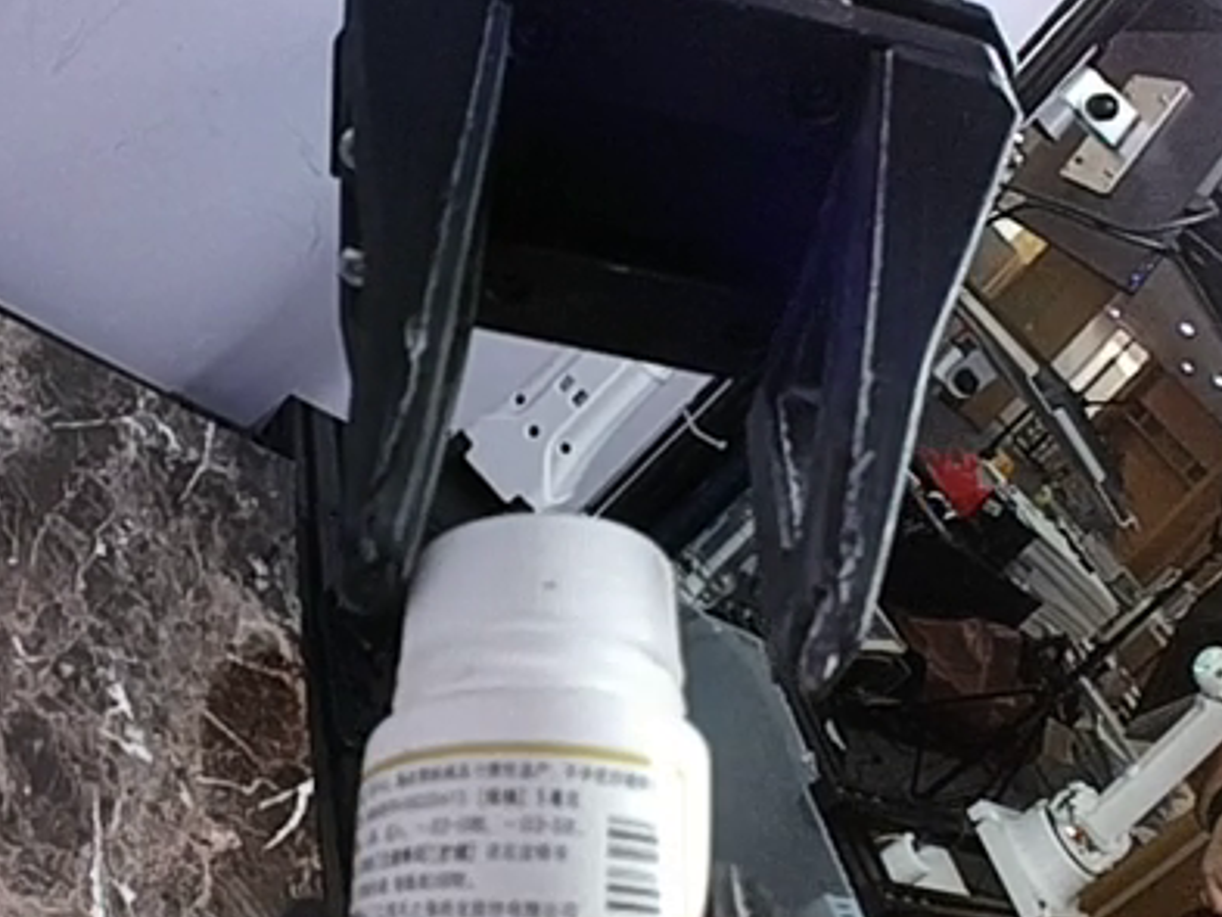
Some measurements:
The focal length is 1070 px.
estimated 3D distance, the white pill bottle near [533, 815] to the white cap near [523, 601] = 2.1 cm
